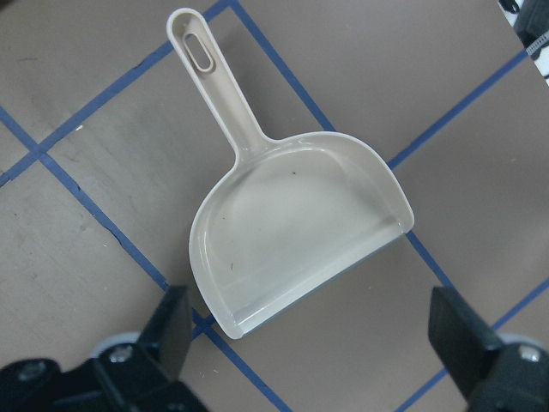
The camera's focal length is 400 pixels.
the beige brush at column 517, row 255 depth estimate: not found
dustpan (x, y): column 300, row 231
